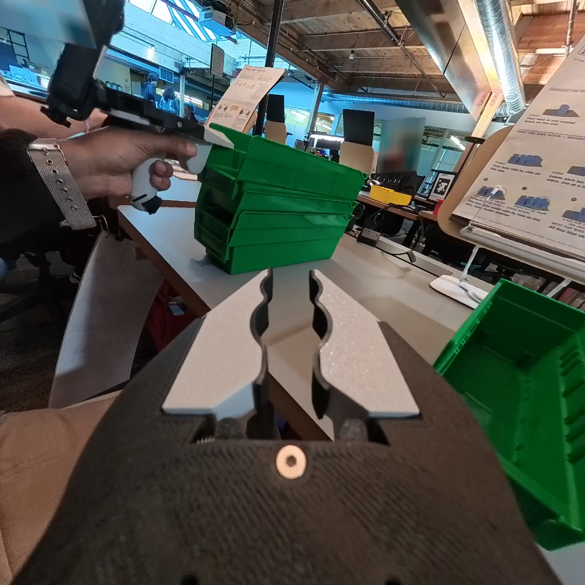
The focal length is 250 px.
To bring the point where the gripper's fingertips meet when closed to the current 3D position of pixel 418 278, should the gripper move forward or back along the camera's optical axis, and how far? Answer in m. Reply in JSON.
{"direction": "forward", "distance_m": 0.432}

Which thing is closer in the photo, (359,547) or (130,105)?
(359,547)

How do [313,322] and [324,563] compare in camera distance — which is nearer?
[324,563]

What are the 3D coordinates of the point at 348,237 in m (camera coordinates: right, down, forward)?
(0.175, -0.171, 0.762)

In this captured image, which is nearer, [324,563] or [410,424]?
[324,563]

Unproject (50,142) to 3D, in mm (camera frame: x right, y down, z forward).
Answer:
(-233, -145, 236)

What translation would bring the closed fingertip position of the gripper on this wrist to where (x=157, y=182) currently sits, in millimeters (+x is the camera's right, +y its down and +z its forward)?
(-169, -124, 155)

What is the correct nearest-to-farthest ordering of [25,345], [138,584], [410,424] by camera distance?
[138,584]
[410,424]
[25,345]

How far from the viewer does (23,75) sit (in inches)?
122.68

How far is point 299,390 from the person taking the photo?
0.746ft

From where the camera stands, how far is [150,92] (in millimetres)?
4397

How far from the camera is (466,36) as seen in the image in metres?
3.468

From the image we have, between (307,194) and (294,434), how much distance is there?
0.323 m

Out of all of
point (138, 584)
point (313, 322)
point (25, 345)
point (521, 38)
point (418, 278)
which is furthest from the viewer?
point (521, 38)

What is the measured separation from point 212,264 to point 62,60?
0.251 m

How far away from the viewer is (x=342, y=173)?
1.333ft

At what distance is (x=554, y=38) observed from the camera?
3547 millimetres

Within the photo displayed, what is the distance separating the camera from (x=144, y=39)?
4.765 metres

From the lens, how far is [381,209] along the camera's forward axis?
1910 mm

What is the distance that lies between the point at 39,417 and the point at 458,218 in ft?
2.259

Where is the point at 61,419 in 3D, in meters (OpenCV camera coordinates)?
(-0.232, 0.127, 0.246)

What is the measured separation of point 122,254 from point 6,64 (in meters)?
4.898

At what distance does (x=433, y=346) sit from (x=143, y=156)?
17.38 inches

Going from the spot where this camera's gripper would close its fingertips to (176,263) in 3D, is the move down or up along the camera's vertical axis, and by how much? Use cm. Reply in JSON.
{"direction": "up", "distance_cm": 2.9}

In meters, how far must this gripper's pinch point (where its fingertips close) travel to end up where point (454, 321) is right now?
0.409

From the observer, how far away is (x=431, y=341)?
35.6cm

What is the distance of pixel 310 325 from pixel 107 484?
0.906 feet
